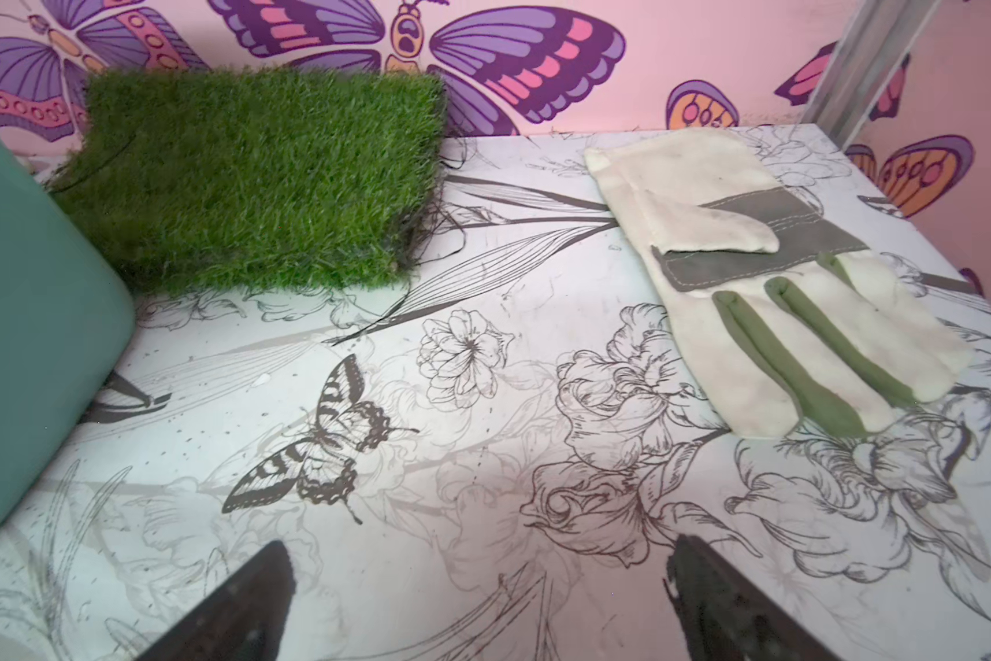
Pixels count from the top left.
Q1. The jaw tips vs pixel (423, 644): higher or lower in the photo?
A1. The jaw tips are higher in the photo.

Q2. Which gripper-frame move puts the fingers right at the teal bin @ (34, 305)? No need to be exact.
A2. That's 0.22 metres to the left, 0.02 metres up and 0.11 metres forward.

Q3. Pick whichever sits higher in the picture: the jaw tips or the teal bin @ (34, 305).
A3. In the picture, the teal bin @ (34, 305) appears higher than the jaw tips.

